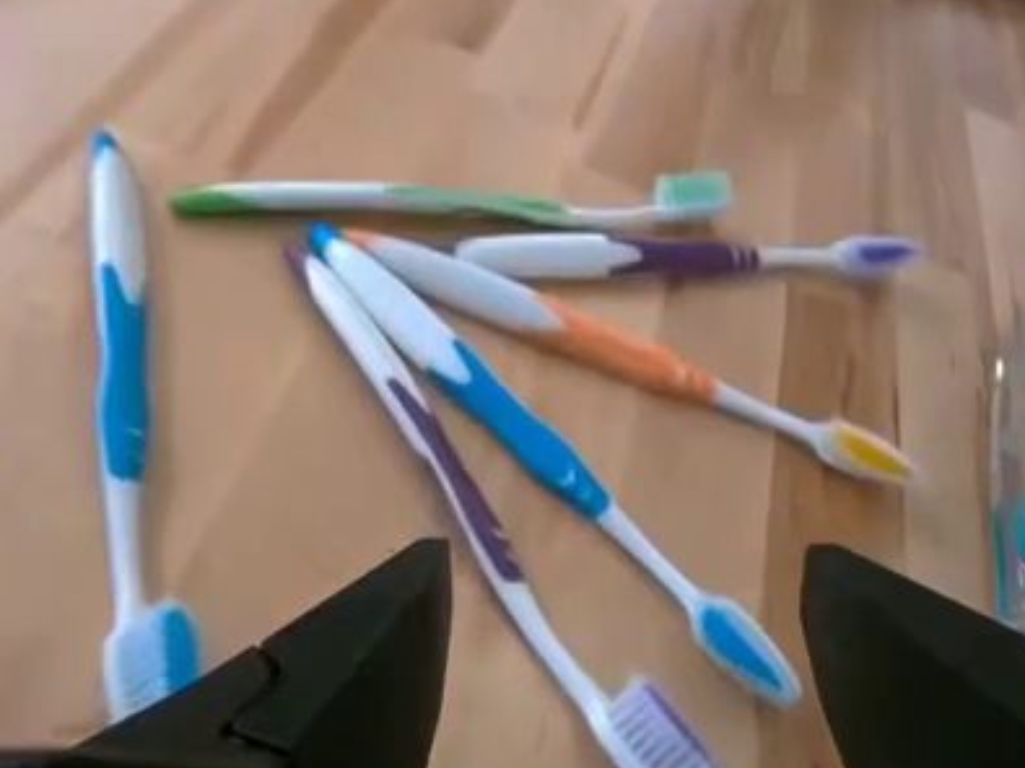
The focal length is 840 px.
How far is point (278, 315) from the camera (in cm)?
23.5
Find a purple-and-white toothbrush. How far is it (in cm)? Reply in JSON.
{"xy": [522, 255], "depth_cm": 26.4}
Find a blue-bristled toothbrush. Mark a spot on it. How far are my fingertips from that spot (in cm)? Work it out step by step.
Where the fingertips would meet: at (643, 592), depth: about 11.0 cm
Blue-bristled toothbrush: at (730, 636), depth: about 20.7 cm
Forward = object depth - fingertip depth = 20.7 - 11.0 = 9.7 cm
Right of the fingertips: about 3.0 cm
Down from the fingertips: about 2.8 cm
Distance = sqrt(forward^2 + right^2 + down^2) = sqrt(9.7^2 + 3.0^2 + 2.8^2) = 10.5 cm
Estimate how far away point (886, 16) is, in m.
0.46
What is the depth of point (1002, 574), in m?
0.26
